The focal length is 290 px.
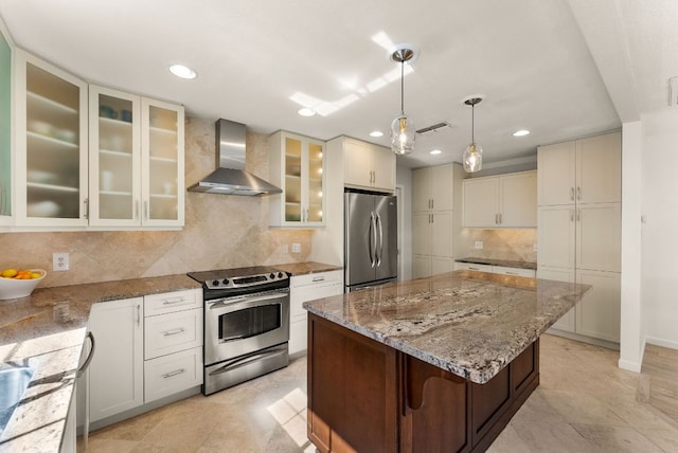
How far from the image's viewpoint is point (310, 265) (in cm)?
356

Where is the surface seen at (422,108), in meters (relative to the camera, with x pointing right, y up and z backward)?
(0.73, 1.04, -2.57)

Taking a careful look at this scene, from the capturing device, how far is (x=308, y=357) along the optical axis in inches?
71.2

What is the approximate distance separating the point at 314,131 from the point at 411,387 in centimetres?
270

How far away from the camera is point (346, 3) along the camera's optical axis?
4.56 ft

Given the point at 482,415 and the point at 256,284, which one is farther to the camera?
the point at 256,284

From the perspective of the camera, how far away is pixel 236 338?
8.39ft

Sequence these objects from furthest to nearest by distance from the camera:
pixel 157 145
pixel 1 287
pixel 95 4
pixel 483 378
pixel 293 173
pixel 293 173 → pixel 157 145 → pixel 1 287 → pixel 95 4 → pixel 483 378

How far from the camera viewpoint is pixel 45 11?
144cm

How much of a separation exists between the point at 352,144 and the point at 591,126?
2.50 meters

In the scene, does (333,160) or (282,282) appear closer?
(282,282)

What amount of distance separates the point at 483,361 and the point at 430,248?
3.97 m

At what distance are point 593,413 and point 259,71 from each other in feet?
11.4

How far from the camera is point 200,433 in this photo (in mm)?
1975

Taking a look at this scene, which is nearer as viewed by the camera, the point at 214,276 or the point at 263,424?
the point at 263,424

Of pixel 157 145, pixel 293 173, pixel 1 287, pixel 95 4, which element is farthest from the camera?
pixel 293 173

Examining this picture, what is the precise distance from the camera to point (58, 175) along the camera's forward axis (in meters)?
1.93

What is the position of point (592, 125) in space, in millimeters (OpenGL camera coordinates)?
(2606, 1039, -3004)

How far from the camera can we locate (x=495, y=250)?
4.61 metres

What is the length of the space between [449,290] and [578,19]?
158 cm

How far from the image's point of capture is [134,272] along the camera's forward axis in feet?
8.50

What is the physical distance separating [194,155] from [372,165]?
6.55ft

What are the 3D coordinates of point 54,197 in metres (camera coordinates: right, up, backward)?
(-1.86, 0.19, -1.91)
